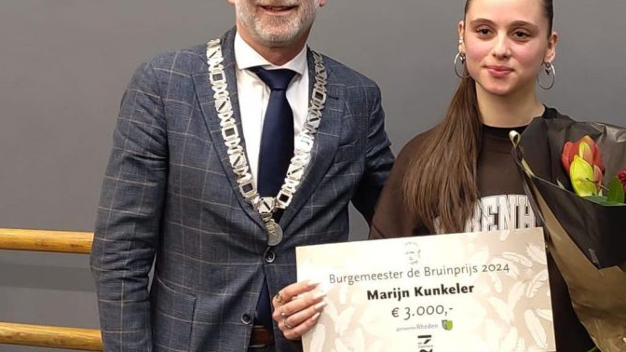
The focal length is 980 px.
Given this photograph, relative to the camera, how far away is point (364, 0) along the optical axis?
2113 mm

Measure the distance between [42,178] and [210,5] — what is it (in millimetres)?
588

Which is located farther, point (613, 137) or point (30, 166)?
point (30, 166)

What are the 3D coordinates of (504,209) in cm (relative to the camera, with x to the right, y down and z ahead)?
(30, 5, 149)

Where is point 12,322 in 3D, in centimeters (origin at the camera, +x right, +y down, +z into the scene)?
(-71, 35, 238)

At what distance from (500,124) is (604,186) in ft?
0.75

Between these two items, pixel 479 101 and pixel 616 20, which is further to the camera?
pixel 616 20

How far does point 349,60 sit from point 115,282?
2.65ft

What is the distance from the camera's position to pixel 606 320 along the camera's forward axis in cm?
135

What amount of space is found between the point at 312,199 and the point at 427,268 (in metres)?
0.24

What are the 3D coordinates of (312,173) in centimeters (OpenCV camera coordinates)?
(0, 0, 158)

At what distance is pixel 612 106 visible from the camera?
1951 millimetres

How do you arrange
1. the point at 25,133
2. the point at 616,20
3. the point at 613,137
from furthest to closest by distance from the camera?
the point at 25,133
the point at 616,20
the point at 613,137

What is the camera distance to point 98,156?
7.69 ft

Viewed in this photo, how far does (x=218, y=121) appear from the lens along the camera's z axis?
157 cm

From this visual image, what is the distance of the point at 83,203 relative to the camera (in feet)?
7.72

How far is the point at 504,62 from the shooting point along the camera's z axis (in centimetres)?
145

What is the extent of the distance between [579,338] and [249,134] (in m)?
0.61

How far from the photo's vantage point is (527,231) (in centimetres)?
141

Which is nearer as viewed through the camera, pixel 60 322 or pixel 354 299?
pixel 354 299

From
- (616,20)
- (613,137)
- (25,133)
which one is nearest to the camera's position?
(613,137)

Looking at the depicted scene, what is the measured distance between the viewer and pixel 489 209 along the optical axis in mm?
1492

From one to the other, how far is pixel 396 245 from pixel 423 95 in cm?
69
